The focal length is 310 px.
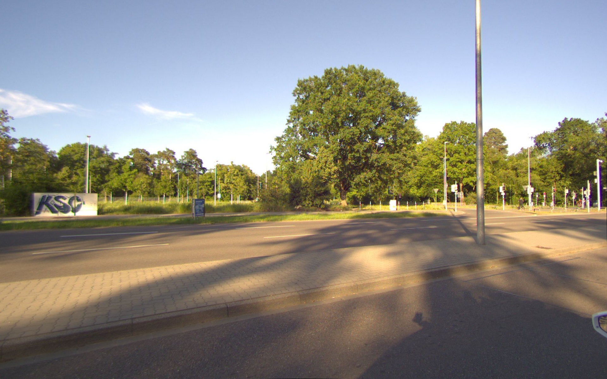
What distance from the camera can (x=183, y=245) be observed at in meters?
8.27

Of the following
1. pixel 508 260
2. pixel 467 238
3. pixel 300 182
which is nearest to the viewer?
pixel 508 260

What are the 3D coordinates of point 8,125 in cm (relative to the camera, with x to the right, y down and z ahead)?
(-1893, -407, 1983)

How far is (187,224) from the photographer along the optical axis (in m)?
14.0

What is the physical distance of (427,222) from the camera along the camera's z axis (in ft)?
52.3

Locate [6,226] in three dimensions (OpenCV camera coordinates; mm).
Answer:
(-11985, 1325, 12464)

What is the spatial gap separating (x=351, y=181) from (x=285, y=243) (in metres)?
38.5

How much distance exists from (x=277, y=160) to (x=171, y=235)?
34430 mm

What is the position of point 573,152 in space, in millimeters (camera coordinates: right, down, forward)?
(58700, -8329, 68226)

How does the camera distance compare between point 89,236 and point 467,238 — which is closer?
point 467,238

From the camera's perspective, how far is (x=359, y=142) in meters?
39.7

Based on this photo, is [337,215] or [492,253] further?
[337,215]

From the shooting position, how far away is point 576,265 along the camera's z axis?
6514 mm

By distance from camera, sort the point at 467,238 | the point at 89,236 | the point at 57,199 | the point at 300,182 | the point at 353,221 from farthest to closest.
the point at 300,182 > the point at 57,199 > the point at 353,221 > the point at 89,236 > the point at 467,238

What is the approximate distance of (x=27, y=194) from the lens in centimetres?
1899

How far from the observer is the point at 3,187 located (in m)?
18.7

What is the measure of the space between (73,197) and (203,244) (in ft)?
55.0

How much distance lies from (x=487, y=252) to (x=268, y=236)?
601 centimetres

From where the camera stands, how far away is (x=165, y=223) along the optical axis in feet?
48.4

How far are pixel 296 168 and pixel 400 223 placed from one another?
27.2m

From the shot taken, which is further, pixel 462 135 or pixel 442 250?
pixel 462 135

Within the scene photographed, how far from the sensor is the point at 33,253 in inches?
279

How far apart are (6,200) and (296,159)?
30419 mm
